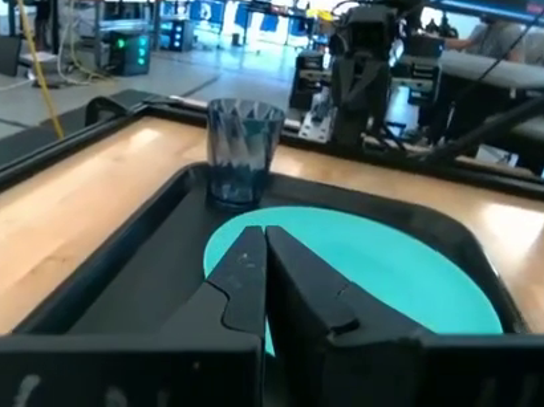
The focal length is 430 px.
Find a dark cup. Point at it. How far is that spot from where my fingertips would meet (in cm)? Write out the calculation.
Where the fingertips would meet: pixel (267, 247), depth ≈ 11.0 cm
Dark cup: pixel (243, 121), depth ≈ 47.3 cm
Ahead = object depth - fingertip depth = 47.3 - 11.0 = 36.3 cm
Right of the fingertips ≈ 0.7 cm
Down from the fingertips ≈ -7.5 cm
Total distance = sqrt(ahead^2 + right^2 + down^2) = sqrt(36.3^2 + 0.7^2 + (-7.5)^2) = 37.1 cm
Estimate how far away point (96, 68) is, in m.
4.93
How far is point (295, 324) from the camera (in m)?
0.08
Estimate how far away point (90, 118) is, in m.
0.75
